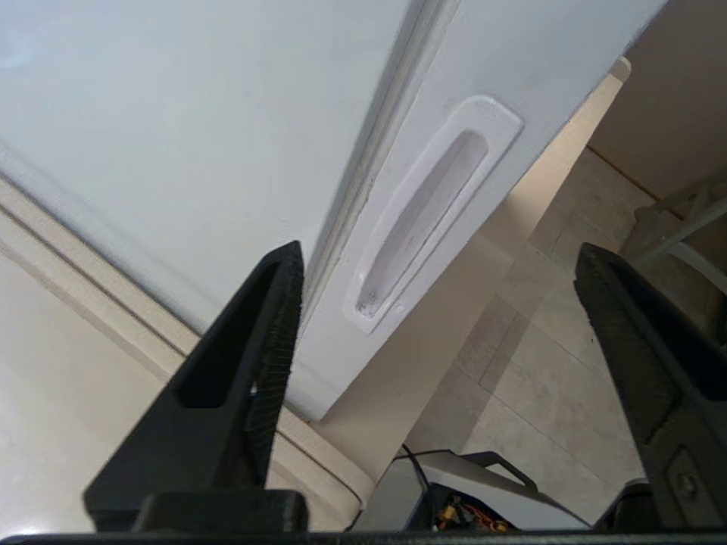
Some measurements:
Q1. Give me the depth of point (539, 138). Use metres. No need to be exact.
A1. From the viewpoint of this photo, point (539, 138) is 0.13m away.

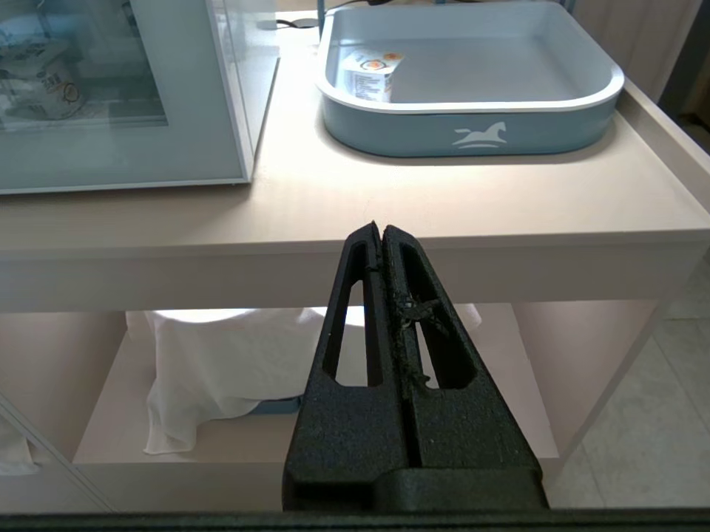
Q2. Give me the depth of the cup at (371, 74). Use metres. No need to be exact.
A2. From the viewpoint of this photo, the cup at (371, 74) is 0.53m away.

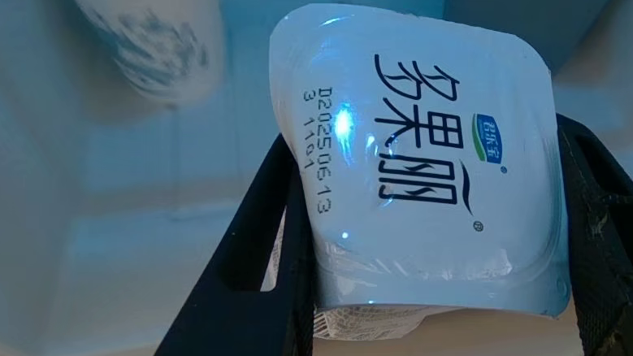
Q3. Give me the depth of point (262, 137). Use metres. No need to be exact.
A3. From the viewpoint of this photo, point (262, 137) is 0.29m away.

